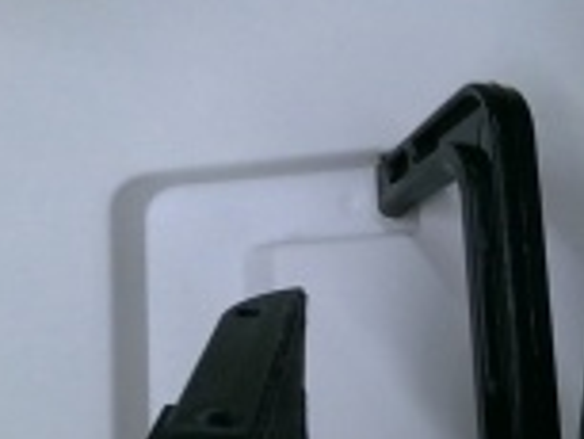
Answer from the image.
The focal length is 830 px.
The handle at pixel 509,353 sits 9.1 cm from the camera.
Looking at the lid at pixel 66,124 and the point at 284,387, the one further back is the lid at pixel 66,124.
Measured in 3D, the distance from the lid at pixel 66,124 to the handle at pixel 509,353 is 11.1 cm.
In this photo, of the point at 444,437 and the point at 269,368, the more distant one is the point at 444,437.
